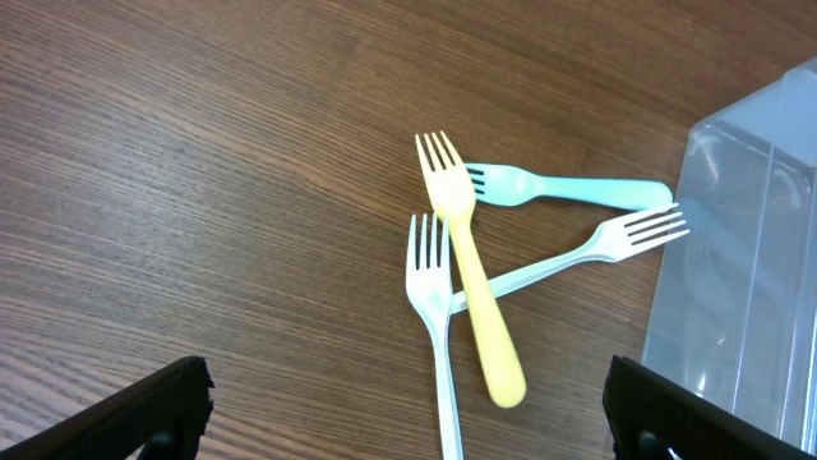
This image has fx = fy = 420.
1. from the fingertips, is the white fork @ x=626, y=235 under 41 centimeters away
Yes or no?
yes
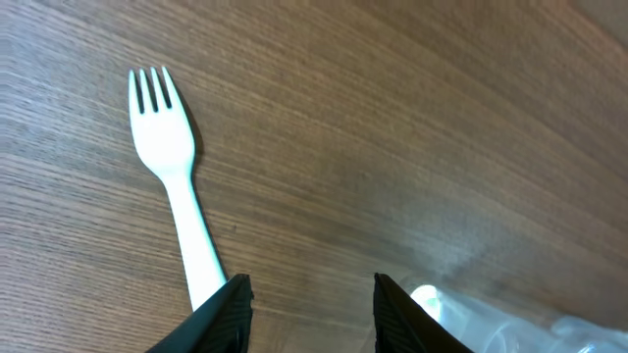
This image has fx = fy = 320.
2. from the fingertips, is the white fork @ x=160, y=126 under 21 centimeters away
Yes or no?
yes
